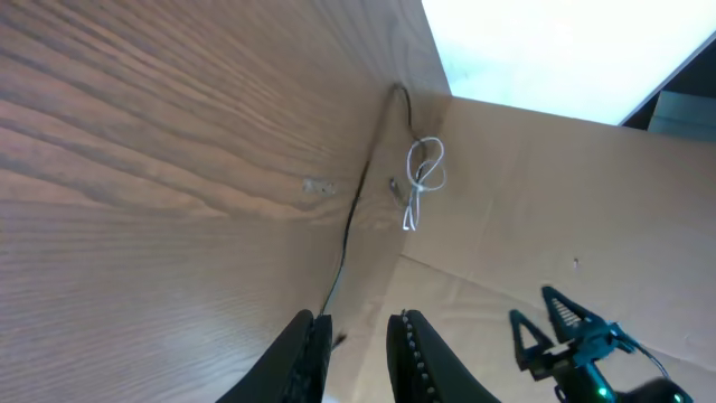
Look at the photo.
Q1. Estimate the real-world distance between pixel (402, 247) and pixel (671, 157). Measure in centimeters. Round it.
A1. 58

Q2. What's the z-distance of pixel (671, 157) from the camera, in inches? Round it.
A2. 28

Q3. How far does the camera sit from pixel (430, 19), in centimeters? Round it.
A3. 58

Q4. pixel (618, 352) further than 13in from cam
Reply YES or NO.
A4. YES

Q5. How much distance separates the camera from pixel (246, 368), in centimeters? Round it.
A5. 40

